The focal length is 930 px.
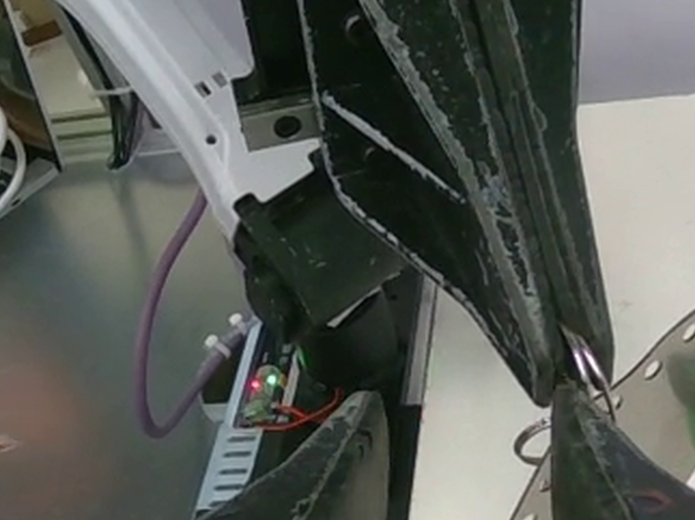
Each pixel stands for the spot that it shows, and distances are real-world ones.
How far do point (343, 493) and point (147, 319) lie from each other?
1.951 feet

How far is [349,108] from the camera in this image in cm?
18.5

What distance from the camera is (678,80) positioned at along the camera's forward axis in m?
0.76

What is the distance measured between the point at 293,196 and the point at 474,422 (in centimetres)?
16.7

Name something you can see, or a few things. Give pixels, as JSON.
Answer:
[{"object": "curved silvery perforated band", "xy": [683, 387]}]

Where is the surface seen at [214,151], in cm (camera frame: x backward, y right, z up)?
(-49.9, -6.7, 5.6)

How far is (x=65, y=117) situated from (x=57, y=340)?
22.8 centimetres

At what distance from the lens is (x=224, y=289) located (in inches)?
26.90

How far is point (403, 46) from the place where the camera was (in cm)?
16.3

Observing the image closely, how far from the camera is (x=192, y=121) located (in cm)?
50.0

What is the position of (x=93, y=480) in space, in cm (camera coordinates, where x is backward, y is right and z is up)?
(-58.6, -15.2, -13.5)

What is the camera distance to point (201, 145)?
499 mm

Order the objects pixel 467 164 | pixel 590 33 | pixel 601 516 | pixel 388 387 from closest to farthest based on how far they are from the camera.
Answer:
pixel 601 516
pixel 467 164
pixel 388 387
pixel 590 33

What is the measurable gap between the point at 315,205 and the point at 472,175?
13.42 inches

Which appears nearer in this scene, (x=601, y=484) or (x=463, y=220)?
(x=601, y=484)

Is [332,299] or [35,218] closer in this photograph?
[332,299]

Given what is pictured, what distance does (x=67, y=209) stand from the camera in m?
0.81

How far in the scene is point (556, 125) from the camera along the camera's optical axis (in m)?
0.17
